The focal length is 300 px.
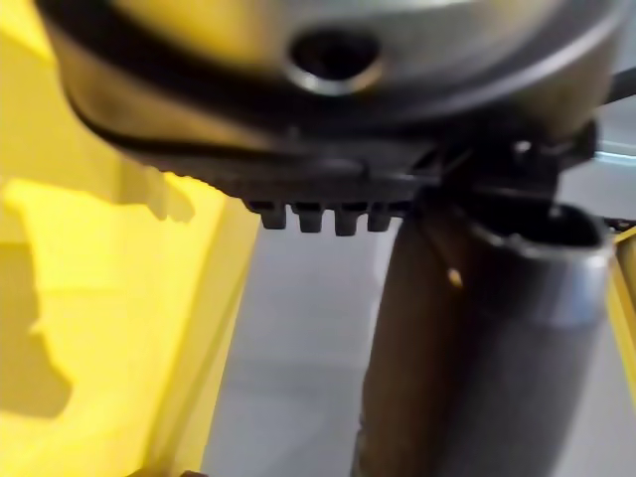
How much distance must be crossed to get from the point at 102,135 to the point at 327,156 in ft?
0.14

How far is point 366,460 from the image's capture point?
0.08 metres

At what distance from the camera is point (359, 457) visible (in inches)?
3.32

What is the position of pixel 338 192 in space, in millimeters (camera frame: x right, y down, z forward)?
(2, -15, 71)

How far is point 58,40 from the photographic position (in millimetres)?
43

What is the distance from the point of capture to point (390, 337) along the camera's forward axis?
67 millimetres

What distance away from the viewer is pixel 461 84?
0.05m

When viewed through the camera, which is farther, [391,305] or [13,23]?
[13,23]

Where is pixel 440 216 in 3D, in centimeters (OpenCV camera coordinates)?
(2.0, -0.7, 5.3)

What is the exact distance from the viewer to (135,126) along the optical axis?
0.05 m

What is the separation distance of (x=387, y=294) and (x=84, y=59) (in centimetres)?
6.9

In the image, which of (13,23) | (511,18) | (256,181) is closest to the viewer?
(511,18)

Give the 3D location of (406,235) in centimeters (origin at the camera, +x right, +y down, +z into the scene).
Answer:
(1.6, -0.4, 6.1)

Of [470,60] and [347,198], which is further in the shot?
[347,198]

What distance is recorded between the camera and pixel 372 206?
108mm

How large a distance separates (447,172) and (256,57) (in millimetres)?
38

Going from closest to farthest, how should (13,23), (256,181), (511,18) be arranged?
(511,18) < (256,181) < (13,23)

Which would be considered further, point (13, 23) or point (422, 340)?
point (13, 23)

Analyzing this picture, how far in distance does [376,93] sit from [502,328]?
1.68 inches

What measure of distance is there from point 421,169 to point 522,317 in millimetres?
31

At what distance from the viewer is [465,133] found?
0.05m

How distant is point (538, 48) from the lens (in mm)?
44
